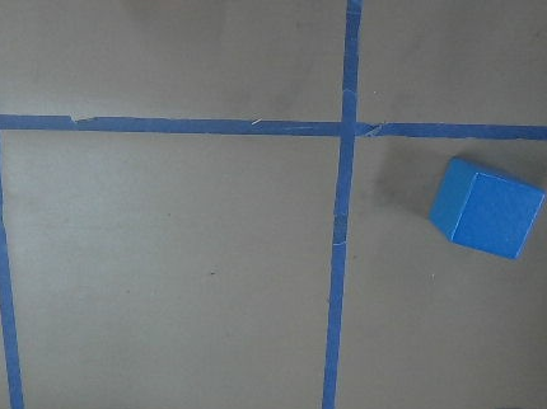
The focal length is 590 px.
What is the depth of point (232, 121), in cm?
40.8
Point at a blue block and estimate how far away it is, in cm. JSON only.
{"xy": [484, 210], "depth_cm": 37.5}
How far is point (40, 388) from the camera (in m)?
0.463
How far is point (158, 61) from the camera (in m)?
0.396
